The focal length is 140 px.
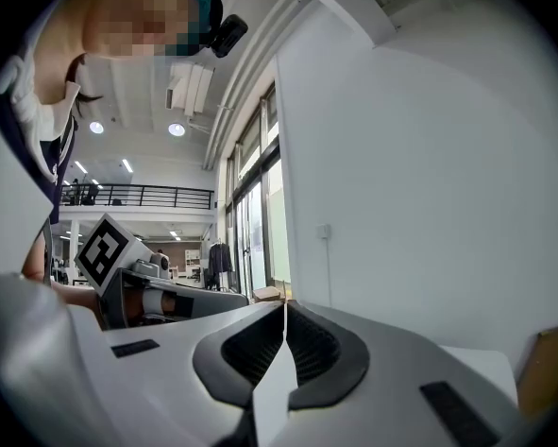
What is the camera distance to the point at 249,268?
2.627m

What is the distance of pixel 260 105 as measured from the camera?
8.982 feet

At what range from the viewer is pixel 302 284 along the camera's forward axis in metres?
1.004

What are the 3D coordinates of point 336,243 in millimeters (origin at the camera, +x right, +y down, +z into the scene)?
(339, 116, 794)

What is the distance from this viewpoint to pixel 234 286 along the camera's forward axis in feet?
11.313

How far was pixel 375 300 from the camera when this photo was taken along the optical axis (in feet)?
1.826

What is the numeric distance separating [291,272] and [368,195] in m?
0.784

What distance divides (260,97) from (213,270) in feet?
13.814

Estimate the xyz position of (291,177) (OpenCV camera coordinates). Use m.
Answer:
(0.105, -0.403, 1.201)

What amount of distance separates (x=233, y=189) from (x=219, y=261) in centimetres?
207.2

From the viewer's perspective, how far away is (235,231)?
3.436 m

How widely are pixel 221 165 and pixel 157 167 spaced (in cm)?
239.5

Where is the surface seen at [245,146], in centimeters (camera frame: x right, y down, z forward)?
(-93.7, -218.7, 371.1)

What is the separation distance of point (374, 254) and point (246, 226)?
251.2cm

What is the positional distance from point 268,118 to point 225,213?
295.5 cm

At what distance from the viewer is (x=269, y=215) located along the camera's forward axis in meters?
2.150

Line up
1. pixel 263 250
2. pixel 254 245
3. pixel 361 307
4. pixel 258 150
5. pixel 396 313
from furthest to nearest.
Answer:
pixel 258 150, pixel 254 245, pixel 263 250, pixel 361 307, pixel 396 313

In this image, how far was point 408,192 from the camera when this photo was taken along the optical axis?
0.479 m

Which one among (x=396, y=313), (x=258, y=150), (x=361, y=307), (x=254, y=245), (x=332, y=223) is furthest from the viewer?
(x=258, y=150)

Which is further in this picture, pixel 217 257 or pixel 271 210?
pixel 217 257

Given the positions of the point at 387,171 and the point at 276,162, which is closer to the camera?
the point at 387,171

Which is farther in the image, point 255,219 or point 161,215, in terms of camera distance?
point 161,215

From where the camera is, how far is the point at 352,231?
2.335 feet
